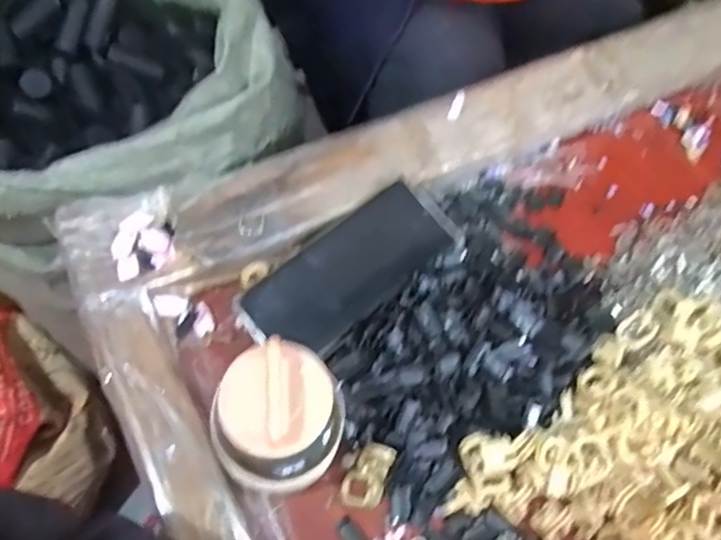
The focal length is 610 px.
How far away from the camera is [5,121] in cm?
64.1

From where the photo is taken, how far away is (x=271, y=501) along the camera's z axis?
0.40 meters

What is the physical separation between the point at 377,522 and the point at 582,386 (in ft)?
0.56

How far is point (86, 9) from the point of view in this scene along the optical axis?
678 mm

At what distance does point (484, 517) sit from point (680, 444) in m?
0.14

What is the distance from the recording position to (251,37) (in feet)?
1.73

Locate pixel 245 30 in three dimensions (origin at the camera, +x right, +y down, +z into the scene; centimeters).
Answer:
(-10.1, -20.9, 52.9)

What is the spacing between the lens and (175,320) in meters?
0.44

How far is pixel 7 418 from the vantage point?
30.02 inches

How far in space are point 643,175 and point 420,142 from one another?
0.21 meters

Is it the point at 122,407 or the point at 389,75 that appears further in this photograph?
the point at 389,75

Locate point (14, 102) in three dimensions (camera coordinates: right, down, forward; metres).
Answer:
(-0.373, -0.181, 0.647)

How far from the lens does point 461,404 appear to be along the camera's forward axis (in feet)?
1.35

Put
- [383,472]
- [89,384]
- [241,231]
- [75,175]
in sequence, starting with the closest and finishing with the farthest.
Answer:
[383,472], [241,231], [75,175], [89,384]

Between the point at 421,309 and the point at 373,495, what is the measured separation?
0.13 meters

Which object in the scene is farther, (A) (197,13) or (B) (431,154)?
(A) (197,13)

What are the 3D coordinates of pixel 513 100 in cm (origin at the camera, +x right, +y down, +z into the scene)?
(13.1, -14.6, 52.4)

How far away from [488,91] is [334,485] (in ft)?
1.15

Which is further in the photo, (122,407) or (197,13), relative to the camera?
(197,13)

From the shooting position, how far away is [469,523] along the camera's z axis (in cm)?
40.0

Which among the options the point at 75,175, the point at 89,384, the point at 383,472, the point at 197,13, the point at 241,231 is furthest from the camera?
the point at 89,384

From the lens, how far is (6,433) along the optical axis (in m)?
0.77

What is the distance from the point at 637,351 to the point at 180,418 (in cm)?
32.7
